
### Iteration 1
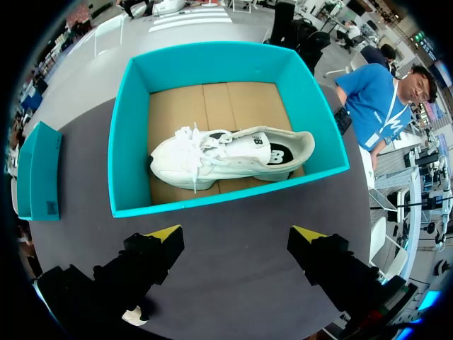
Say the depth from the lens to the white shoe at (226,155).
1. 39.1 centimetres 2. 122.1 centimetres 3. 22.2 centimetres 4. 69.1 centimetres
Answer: 3
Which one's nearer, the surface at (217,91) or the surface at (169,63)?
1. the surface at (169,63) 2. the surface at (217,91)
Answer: 1
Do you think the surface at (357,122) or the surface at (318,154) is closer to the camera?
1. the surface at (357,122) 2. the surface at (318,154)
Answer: 2
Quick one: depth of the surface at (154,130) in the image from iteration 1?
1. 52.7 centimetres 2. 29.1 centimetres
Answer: 2

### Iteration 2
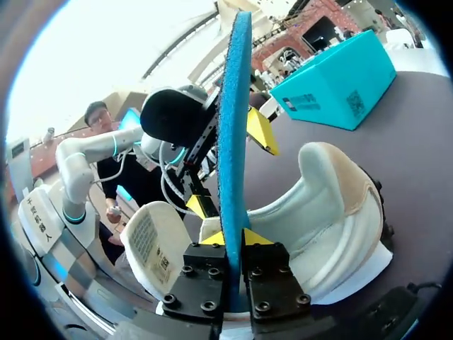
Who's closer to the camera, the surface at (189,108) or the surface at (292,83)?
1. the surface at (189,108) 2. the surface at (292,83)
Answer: 1

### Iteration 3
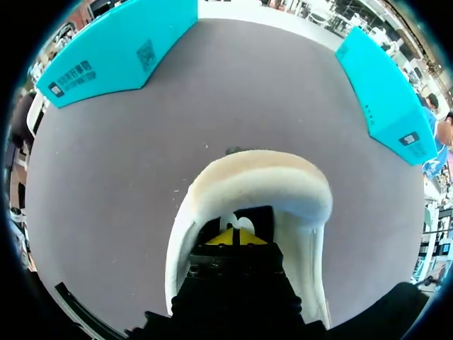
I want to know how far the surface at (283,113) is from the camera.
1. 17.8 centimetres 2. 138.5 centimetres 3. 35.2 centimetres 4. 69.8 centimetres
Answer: 1
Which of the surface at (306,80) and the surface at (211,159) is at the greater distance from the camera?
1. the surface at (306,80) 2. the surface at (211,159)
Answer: 1
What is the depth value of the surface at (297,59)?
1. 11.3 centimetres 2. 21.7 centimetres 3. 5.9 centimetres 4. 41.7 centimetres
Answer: 2
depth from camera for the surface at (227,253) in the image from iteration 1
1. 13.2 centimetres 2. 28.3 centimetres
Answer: 2
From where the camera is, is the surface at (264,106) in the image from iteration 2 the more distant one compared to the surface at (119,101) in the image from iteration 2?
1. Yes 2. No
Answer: 2
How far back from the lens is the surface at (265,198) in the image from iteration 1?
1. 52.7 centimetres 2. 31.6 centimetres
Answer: 2
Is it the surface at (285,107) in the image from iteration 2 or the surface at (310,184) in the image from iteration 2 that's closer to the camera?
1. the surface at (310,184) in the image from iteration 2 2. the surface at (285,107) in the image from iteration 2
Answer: 1
